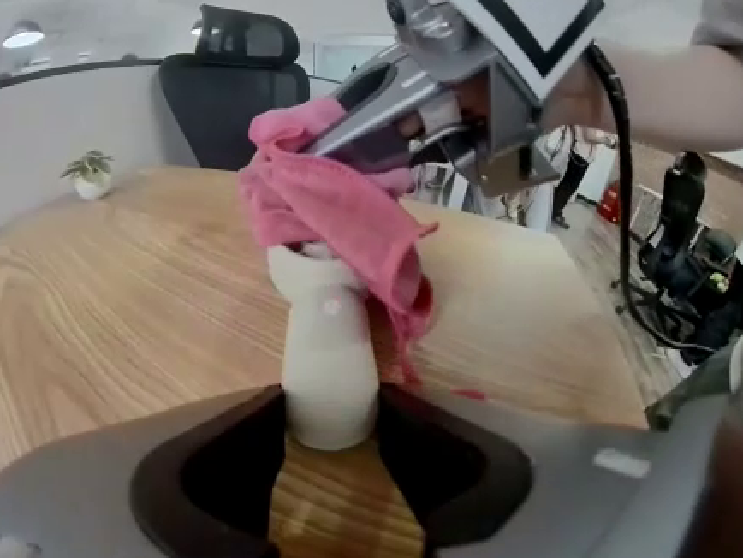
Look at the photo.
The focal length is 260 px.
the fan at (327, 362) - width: 3.7 centimeters
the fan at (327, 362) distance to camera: 10.1 centimeters
